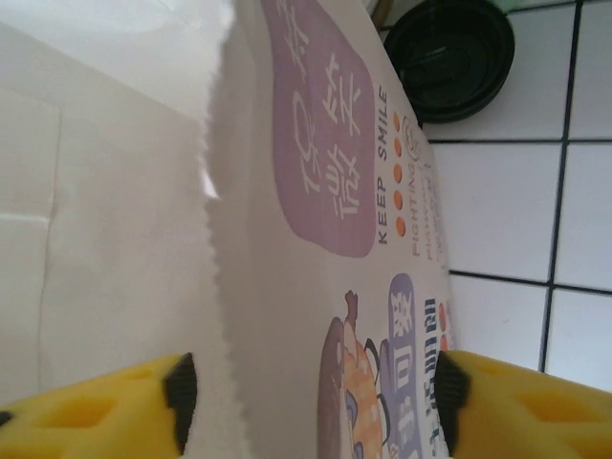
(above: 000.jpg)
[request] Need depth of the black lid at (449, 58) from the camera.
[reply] Estimated at 0.283 metres.
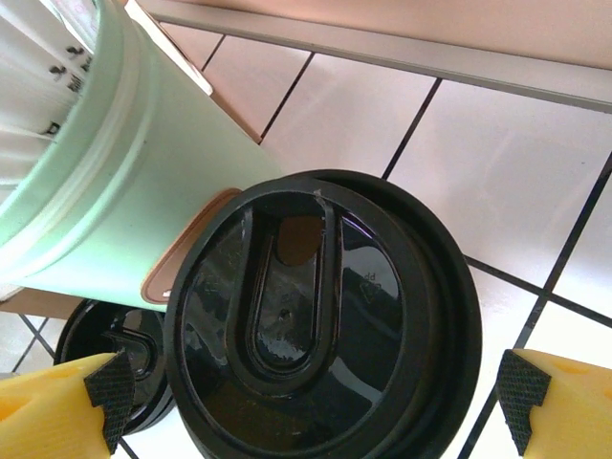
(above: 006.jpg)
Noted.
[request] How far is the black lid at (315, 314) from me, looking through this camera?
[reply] That's 0.090 metres.
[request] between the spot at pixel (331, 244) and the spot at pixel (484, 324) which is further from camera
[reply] The spot at pixel (484, 324) is deeper.
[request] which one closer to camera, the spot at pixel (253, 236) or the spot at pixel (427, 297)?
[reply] The spot at pixel (427, 297) is the nearer one.
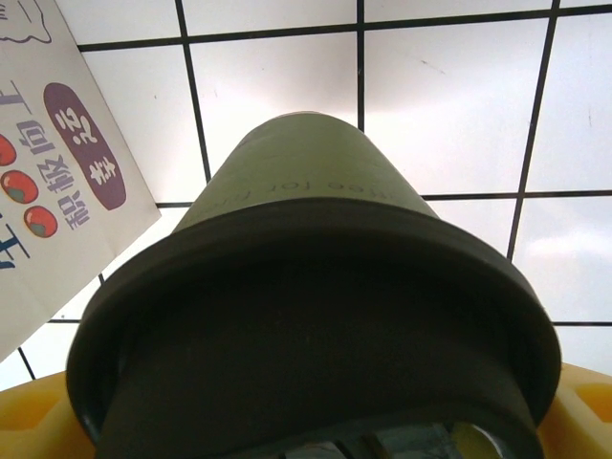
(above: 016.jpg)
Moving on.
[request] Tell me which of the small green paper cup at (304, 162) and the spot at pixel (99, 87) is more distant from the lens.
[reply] the spot at pixel (99, 87)
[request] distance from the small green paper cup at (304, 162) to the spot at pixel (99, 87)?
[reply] About 0.202 metres apart.
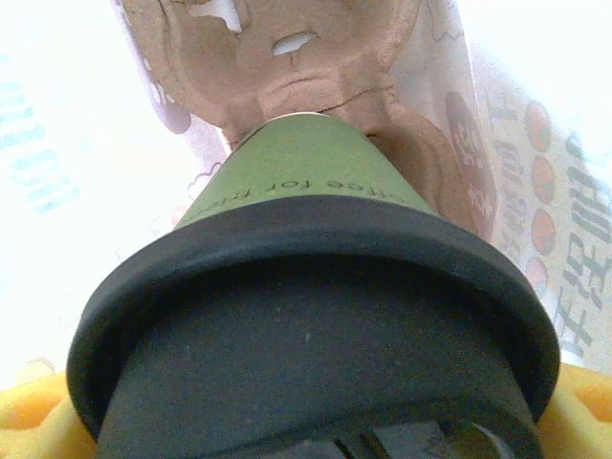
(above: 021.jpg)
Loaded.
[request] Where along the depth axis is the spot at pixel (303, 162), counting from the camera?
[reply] 0.085 metres from the camera.
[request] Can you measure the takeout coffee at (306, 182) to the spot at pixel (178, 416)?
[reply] That's roughly 0.045 metres.
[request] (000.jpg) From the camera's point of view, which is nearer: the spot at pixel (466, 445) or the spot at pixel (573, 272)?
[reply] The spot at pixel (466, 445) is nearer the lens.
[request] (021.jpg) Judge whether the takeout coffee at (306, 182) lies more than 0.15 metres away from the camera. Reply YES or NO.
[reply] NO
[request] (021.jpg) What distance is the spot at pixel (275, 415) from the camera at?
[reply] I'd estimate 0.045 metres.
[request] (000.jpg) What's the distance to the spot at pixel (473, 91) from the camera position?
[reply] 0.267 metres, roughly.
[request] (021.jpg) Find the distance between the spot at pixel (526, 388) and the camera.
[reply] The camera is 0.069 metres from the spot at pixel (526, 388).
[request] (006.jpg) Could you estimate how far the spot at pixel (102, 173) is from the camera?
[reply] I'd estimate 0.101 metres.
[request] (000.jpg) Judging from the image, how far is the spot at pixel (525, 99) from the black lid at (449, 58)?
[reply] Approximately 0.063 metres.
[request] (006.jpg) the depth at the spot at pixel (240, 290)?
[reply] Roughly 0.096 metres from the viewpoint.
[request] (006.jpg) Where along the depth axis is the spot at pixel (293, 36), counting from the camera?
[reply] It's roughly 0.297 metres from the lens.
